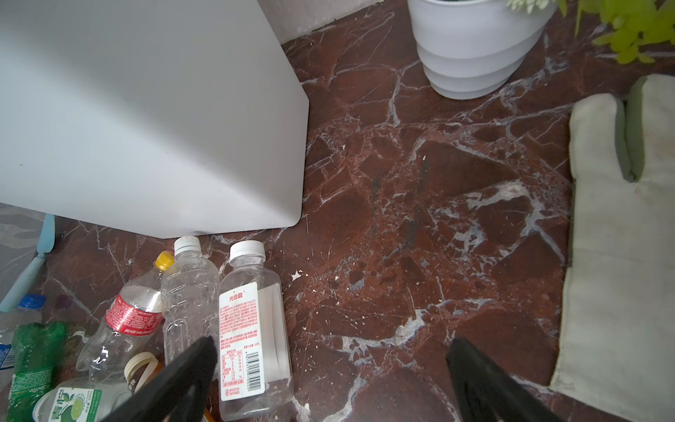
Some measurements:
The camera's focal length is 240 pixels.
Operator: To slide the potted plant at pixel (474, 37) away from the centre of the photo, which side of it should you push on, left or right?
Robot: left
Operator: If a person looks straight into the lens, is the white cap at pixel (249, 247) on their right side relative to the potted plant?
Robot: yes
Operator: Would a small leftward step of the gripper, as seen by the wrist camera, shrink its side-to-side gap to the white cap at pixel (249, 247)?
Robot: yes
